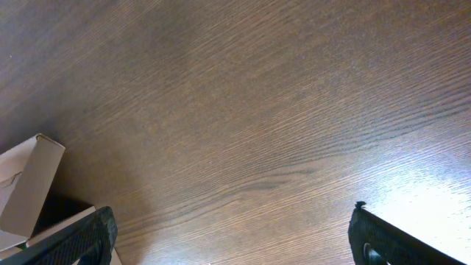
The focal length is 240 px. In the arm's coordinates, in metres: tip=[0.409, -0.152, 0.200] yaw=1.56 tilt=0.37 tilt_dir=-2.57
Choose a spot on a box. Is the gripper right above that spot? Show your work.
Box: at (30, 161)
Where the gripper would land: (269, 140)
Offset right in the picture ≈ -0.304 m
Offset up in the picture ≈ -0.032 m
Picture right, in the arm's axes = (cos(yaw), sin(yaw)) = (cos(1.56), sin(1.56)) = (0.011, 1.000)
Picture up, in the arm's axes = (-sin(yaw), cos(yaw)) = (-1.000, 0.011)
Move = offset right * picture right + offset up * picture up = -0.304 * (0.011, 1.000) + (-0.032) * (-1.000, 0.011) = (0.029, -0.304) m
Goal = tip + move = (0.409, -0.152) + (0.029, -0.304) = (0.438, -0.456) m
Distance to move = sqrt(0.029^2 + (-0.304)^2) = 0.305 m
Lined up (within 0.02 m)? 0.305 >= 0.02, so no
